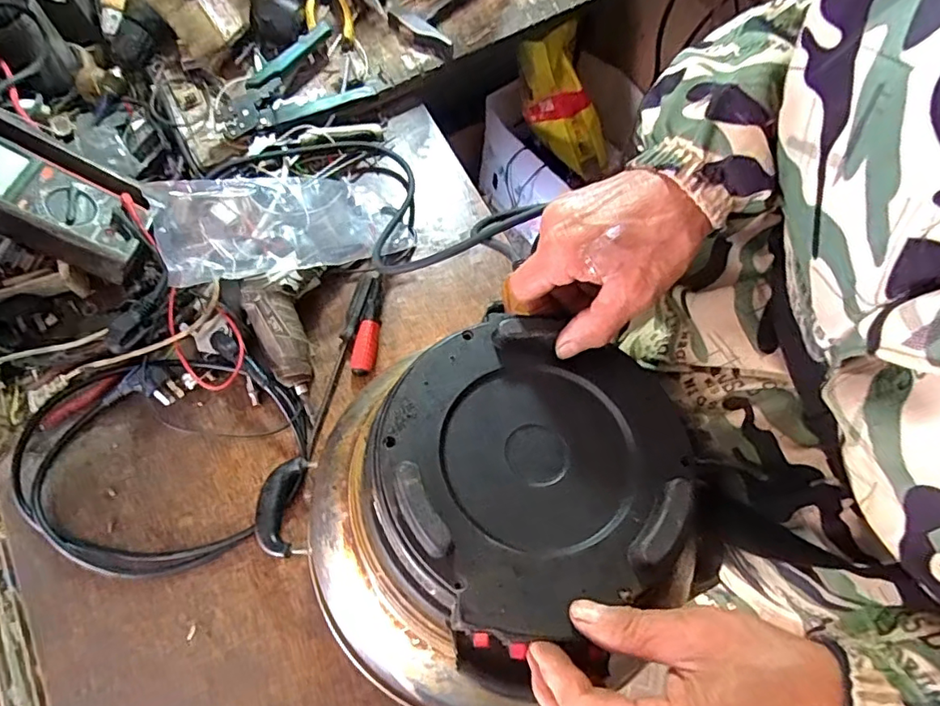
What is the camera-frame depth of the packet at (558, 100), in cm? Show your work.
Edge pixels: (551, 29), (588, 182)
True size across the line of sight ≈ 37.2 cm
Size in the image = √((588 − 551)² + (182 − 29)²) = 157 px
Focal length ≈ 550 px
Depth = focal length × true size ÷ size in the image = 550 × 37.2 ÷ 157 = 130.3 cm
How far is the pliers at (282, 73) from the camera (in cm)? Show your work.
Edge pixels: (216, 119), (334, 38)
True size across the line of sight ≈ 16.9 cm
Size in the image = √((334 − 216)² + (119 − 38)²) = 143 px
Depth = focal length × true size ÷ size in the image = 550 × 16.9 ÷ 143 = 65.0 cm
